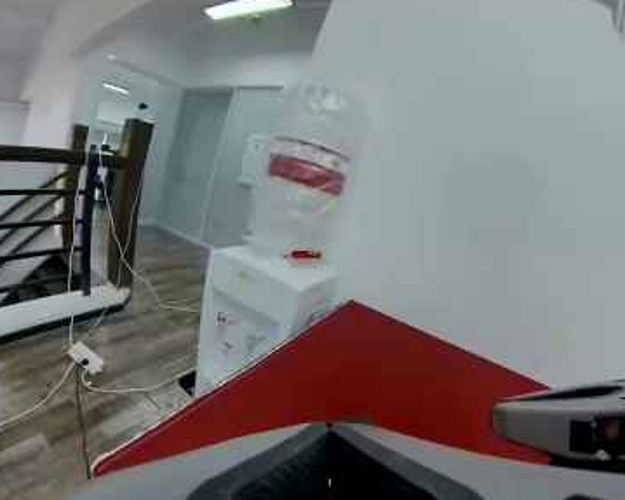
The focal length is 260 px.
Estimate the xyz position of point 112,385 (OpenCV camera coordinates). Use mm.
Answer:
(-1005, 627, 1013)

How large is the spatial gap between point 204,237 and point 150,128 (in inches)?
100.26

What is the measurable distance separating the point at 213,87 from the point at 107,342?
409.4 centimetres

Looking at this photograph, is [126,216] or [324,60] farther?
[126,216]

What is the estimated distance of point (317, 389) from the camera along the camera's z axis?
0.391m

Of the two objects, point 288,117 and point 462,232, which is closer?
point 288,117

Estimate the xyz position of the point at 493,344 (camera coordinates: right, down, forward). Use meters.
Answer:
(0.562, 0.275, 0.672)

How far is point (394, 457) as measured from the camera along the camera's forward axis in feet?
0.206

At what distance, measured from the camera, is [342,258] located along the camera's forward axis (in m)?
0.892

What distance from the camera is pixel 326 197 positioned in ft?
2.164

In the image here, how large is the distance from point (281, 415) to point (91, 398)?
1.227 meters

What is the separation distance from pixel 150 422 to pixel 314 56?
64.89 inches

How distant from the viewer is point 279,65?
340.2 cm

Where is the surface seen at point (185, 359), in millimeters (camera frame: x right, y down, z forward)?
(-770, 632, 1397)

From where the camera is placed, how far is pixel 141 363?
124.7 centimetres

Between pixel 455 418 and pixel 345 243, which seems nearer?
pixel 455 418

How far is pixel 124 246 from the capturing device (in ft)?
5.462

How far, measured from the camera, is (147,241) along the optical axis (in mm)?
3441

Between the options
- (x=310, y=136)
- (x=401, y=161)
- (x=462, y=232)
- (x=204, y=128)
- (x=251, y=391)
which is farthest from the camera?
(x=204, y=128)

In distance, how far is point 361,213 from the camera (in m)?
0.863

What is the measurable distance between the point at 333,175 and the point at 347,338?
402 millimetres

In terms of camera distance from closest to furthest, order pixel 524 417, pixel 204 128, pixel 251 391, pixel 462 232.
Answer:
pixel 524 417
pixel 251 391
pixel 462 232
pixel 204 128

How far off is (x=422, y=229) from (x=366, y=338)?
38.8cm
